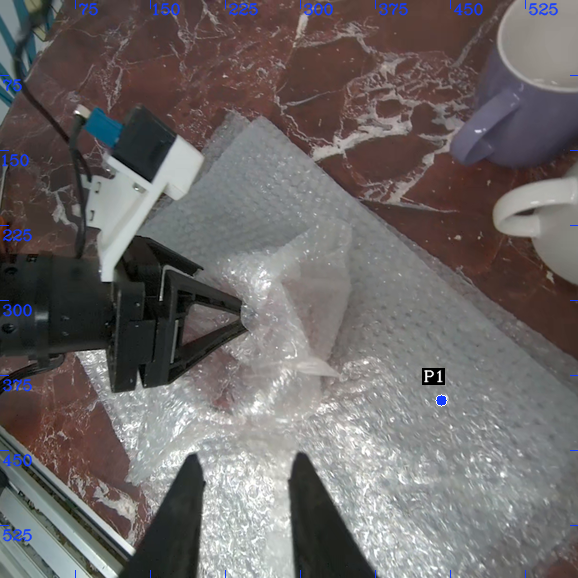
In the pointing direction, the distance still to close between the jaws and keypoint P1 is 5 inches.
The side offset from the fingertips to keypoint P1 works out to 6 inches right.
